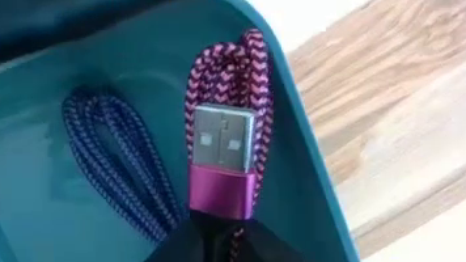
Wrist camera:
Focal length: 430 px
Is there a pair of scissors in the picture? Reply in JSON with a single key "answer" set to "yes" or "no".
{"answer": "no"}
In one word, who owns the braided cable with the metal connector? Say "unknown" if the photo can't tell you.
Unknown
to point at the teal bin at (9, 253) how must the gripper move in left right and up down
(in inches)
3.4 in left, then 1.8 in down.
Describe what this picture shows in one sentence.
A pink and dark braided USB cable is held by a dark gripper over a teal bin that also contains a dark blue braided cable, with a light wood-grain surface beside it.
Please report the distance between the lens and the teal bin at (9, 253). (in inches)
7.4 in.
